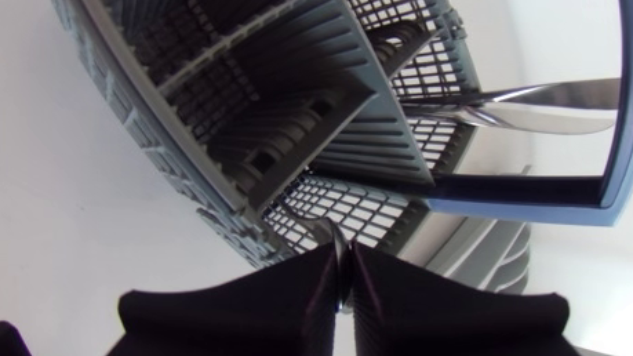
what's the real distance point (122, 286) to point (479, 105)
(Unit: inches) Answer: 9.8 inches
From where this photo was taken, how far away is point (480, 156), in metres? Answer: 0.422 metres
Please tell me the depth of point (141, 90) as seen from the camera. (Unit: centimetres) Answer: 6.9 centimetres
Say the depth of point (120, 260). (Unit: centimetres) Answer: 16.8 centimetres
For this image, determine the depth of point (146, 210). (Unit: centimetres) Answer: 17.7 centimetres
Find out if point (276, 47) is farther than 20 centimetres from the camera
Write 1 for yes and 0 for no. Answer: 0
